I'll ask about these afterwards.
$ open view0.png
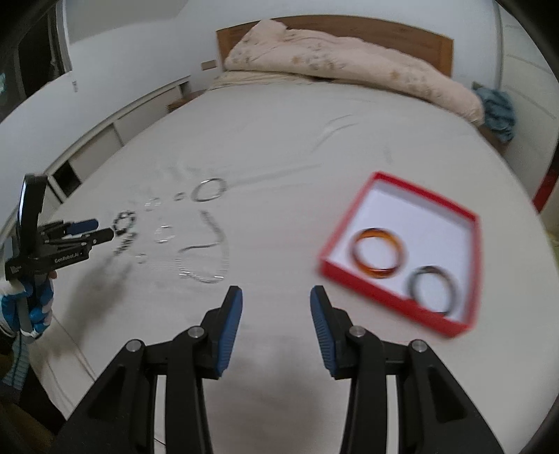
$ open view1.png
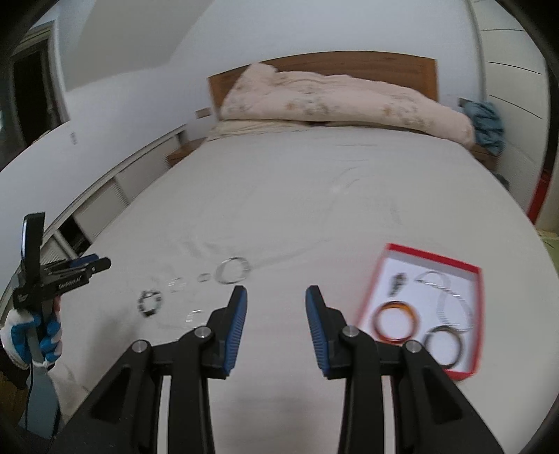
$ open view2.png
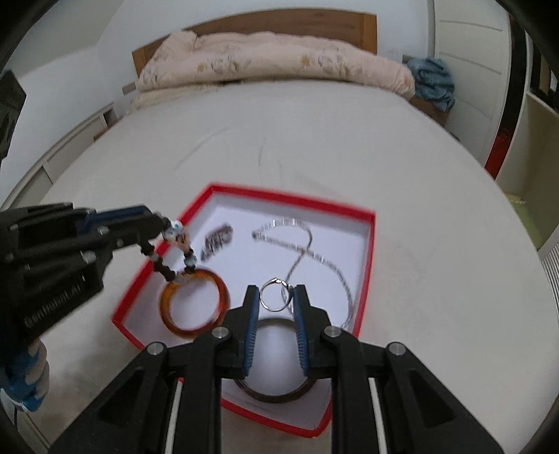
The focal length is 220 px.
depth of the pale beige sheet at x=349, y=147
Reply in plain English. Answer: Maybe 14.9 inches.
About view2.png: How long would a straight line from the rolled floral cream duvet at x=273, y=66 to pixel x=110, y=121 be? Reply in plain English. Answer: Straight line: 67.6 inches.
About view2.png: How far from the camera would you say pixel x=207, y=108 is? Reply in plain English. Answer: The camera is 26.0 inches from pixel x=207, y=108.
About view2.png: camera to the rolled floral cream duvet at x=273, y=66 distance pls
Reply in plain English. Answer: Estimated at 32.4 inches.
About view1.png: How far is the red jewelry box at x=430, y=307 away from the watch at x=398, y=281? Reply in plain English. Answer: 3.1 inches or so.
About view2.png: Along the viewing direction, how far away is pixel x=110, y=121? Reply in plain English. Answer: Looks like 54.6 inches.
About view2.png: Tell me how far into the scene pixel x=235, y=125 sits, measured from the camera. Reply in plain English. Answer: Roughly 19.4 inches.
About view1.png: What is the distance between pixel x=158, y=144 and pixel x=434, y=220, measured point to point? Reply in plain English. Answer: About 79.0 inches.
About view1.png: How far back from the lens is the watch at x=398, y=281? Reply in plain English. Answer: It's roughly 13.1 inches from the lens.
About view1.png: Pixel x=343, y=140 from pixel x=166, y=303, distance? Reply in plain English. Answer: Best guess: 37.8 inches.
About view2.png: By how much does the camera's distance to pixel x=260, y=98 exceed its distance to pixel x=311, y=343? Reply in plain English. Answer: Close to 23.3 inches.
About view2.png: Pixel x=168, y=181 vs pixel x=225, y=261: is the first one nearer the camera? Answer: no
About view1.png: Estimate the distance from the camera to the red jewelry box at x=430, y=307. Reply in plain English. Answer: 10.9 inches.
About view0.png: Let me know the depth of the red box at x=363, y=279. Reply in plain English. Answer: Its depth is about 8.3 inches.
